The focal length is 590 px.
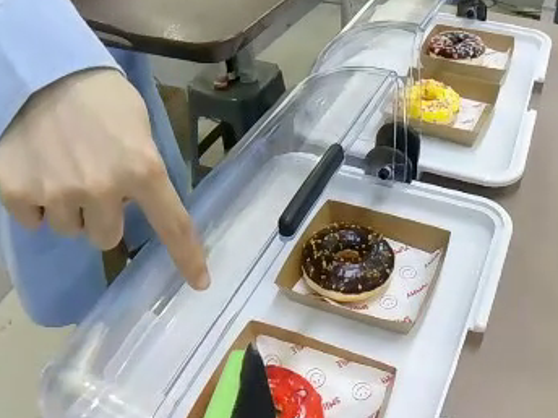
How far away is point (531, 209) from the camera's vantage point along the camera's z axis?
0.646 meters

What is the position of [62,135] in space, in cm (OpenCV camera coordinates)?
(-11.3, -3.7, 29.2)

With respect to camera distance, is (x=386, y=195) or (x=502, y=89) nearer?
(x=386, y=195)

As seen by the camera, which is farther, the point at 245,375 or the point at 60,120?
the point at 60,120

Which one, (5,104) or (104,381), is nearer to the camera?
(5,104)

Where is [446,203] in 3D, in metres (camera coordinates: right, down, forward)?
(0.185, -0.006, 0.635)

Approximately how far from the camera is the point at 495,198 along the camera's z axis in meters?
0.666

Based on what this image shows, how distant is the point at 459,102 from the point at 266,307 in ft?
1.421

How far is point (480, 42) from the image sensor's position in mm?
883

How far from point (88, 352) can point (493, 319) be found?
1.236 feet

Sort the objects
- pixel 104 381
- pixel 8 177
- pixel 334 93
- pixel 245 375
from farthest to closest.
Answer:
pixel 334 93 > pixel 104 381 > pixel 8 177 > pixel 245 375

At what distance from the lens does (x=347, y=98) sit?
1.690ft

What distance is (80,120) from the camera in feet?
0.963

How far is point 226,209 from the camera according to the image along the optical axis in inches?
16.82

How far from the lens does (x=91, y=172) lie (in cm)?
28.8

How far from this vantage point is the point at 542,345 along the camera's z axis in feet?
1.677

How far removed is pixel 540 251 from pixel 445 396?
0.227m

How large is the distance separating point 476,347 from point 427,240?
130 mm

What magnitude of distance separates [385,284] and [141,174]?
1.077ft

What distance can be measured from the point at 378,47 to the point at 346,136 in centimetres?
18.9

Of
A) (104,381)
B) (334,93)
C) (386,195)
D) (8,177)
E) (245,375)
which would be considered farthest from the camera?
(386,195)

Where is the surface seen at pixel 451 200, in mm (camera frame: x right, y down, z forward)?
(191, -9, 635)

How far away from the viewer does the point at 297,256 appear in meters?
0.588
